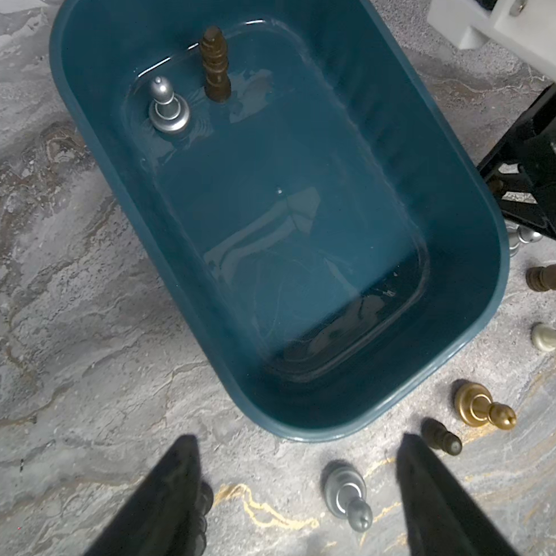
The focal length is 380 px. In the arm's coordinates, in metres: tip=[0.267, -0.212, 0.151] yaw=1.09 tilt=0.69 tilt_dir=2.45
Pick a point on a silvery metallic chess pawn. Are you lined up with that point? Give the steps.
Silvery metallic chess pawn: at (345, 494)
Where the gripper would land, going straight down: (265, 385)
Gap right in the picture ≈ 0.045 m
Gap up in the picture ≈ -0.056 m
Picture right, in the arm's axes = (cos(yaw), sin(yaw)) = (cos(1.09), sin(1.09)) = (0.462, 0.887)
Picture up, in the arm's axes = (-sin(yaw), cos(yaw)) = (-0.887, 0.462)
Move = gap right · picture right + gap up · picture up = 0.045 · (0.462, 0.887) + (-0.056) · (-0.887, 0.462) = (0.070, 0.014) m
Goal = tip + move = (0.267, -0.212) + (0.070, 0.014) = (0.337, -0.198) m
Distance to move = √(0.070² + 0.014²) = 0.071 m
Lined up (within 0.02 m)? 0.071 ≥ 0.02, so no
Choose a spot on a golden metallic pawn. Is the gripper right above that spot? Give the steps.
Golden metallic pawn: at (481, 406)
Where the gripper would land, going straight down: (265, 385)
Gap right in the picture ≈ 0.132 m
Gap up in the picture ≈ -0.016 m
Picture right, in the arm's axes = (cos(yaw), sin(yaw)) = (cos(1.09), sin(1.09)) = (0.462, 0.887)
Picture up, in the arm's axes = (-sin(yaw), cos(yaw)) = (-0.887, 0.462)
Move = gap right · picture right + gap up · picture up = 0.132 · (0.462, 0.887) + (-0.016) · (-0.887, 0.462) = (0.075, 0.110) m
Goal = tip + move = (0.267, -0.212) + (0.075, 0.110) = (0.342, -0.102) m
Distance to move = √(0.075² + 0.110²) = 0.133 m
Lined up (within 0.02 m)? 0.133 ≥ 0.02, so no
